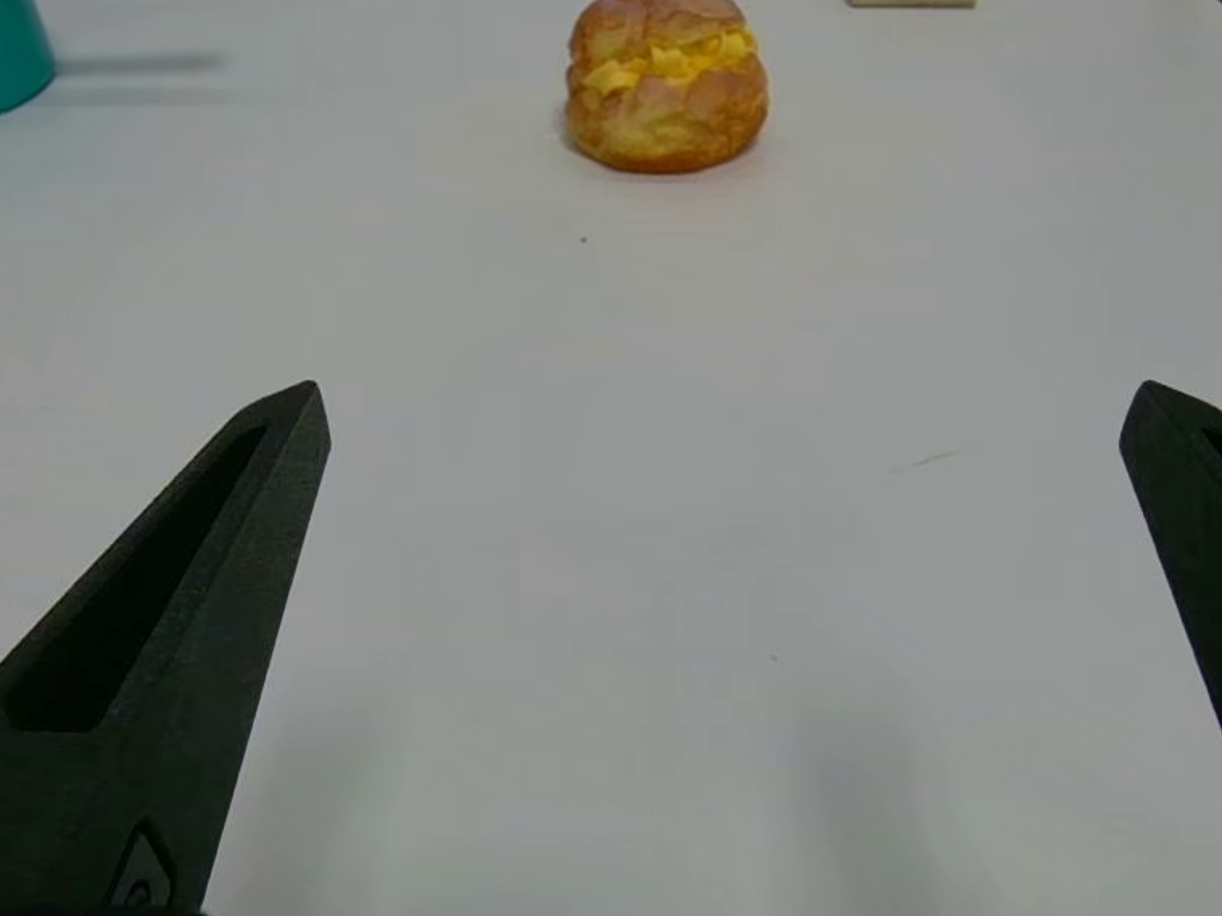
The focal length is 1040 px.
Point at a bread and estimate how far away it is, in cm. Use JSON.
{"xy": [668, 73], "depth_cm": 35.8}
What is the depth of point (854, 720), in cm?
21.6
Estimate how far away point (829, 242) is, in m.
0.347
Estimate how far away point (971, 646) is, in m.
0.228
